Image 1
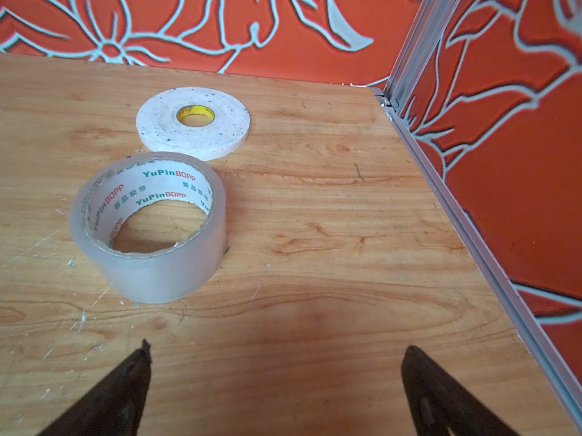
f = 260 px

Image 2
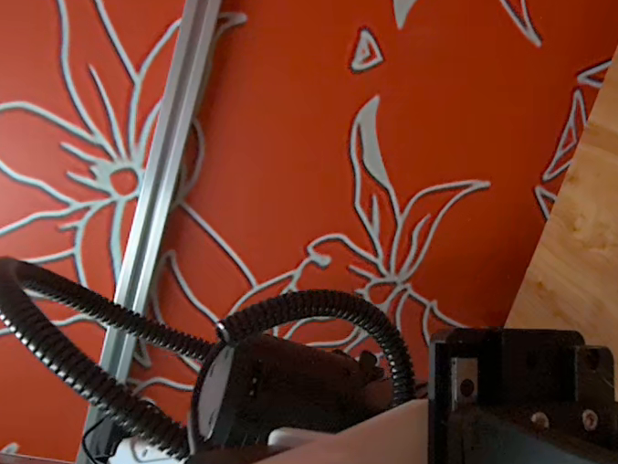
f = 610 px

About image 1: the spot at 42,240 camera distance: 18.3 centimeters
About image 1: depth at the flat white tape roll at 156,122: 27.7 centimeters
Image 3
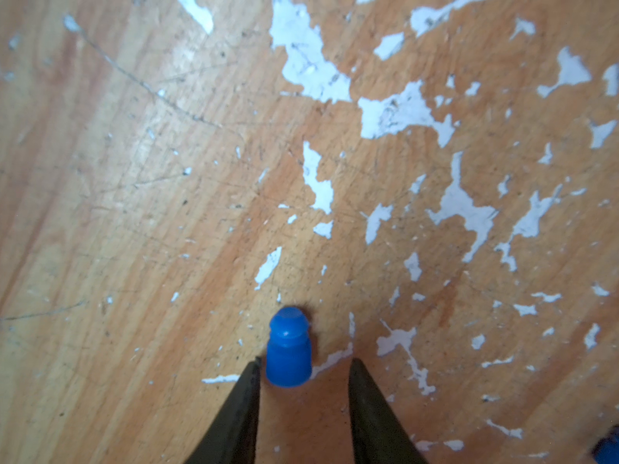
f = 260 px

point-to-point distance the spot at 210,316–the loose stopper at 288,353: 3.2 centimeters
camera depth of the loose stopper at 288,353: 8.9 centimeters
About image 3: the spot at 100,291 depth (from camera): 9.0 centimeters
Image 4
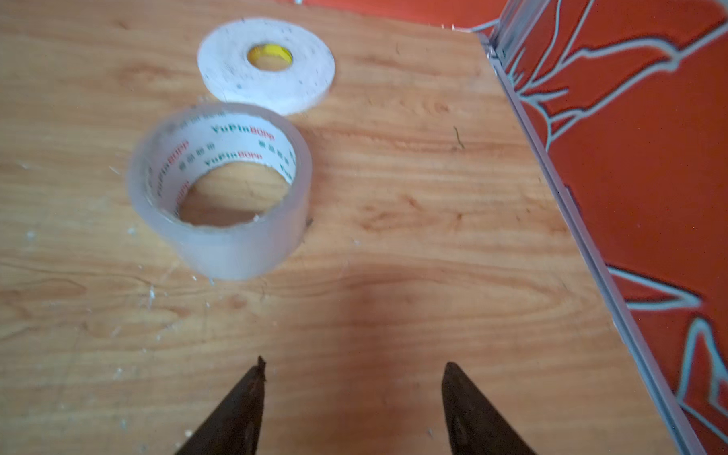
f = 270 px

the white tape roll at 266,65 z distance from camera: 25.8 centimeters
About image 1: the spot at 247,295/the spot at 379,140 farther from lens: the spot at 379,140
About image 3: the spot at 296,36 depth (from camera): 7.4 centimeters
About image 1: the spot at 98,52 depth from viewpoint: 38.5 centimeters
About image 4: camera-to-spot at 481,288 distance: 19.8 centimeters
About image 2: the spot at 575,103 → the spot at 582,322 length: 27.0 centimeters
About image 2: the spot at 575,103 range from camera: 69.7 centimeters
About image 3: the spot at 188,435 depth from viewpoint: 11.0 centimeters
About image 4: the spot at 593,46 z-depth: 30.2 centimeters
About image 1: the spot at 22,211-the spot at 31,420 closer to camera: the spot at 31,420
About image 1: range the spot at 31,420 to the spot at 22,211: 14.7 centimeters
